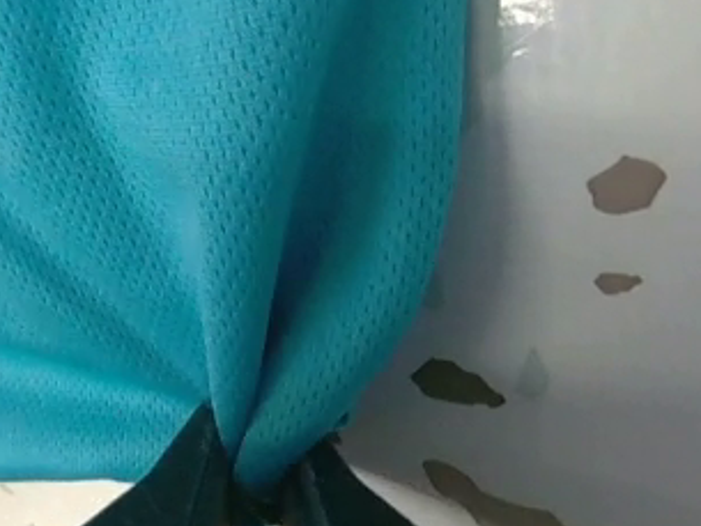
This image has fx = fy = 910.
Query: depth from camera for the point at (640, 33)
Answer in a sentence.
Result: The distance between the camera and the point at (640, 33) comes out to 3.7 in.
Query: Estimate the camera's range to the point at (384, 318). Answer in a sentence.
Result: The point at (384, 318) sits 4.6 in from the camera.
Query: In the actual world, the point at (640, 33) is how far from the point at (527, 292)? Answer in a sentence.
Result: The 3D distance between the point at (640, 33) and the point at (527, 292) comes to 1.4 in.
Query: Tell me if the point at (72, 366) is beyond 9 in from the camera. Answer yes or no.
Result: no
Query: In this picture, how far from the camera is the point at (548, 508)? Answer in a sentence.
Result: As far as I can tell, the point at (548, 508) is 5.2 in from the camera.
